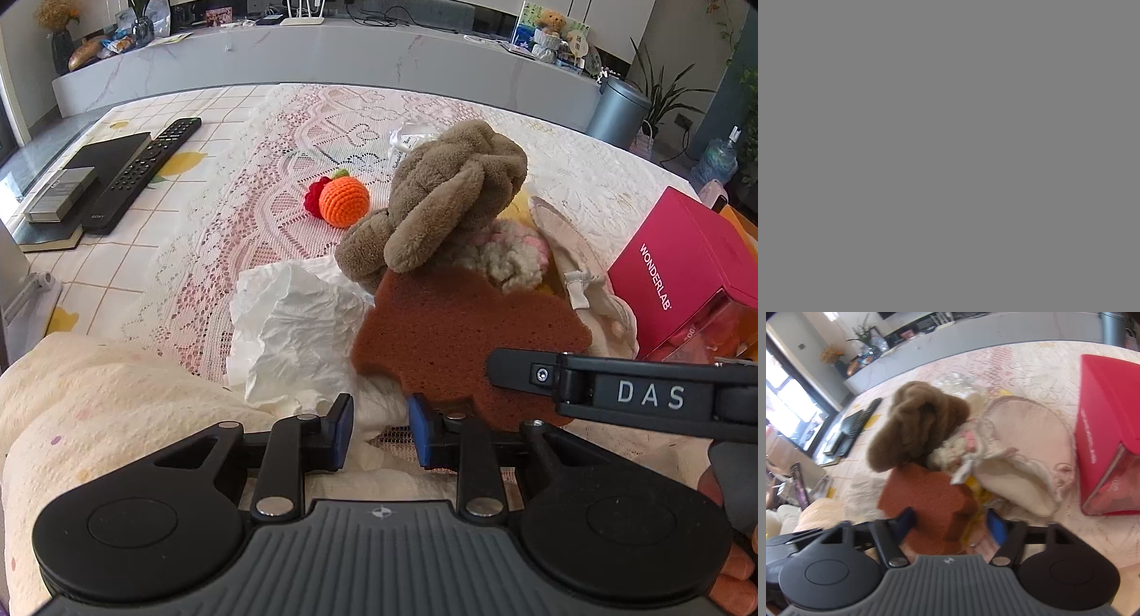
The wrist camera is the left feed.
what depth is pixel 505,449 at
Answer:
It's about 87 millimetres away.
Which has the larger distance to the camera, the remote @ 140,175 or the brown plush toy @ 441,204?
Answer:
It's the remote.
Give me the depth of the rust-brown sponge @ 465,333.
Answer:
About 174 millimetres.
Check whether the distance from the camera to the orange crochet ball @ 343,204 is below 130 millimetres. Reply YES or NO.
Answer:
NO
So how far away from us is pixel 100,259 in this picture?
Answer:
Approximately 248 millimetres.
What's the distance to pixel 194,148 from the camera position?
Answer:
Roughly 350 millimetres.
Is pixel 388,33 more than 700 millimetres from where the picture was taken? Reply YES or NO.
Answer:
YES
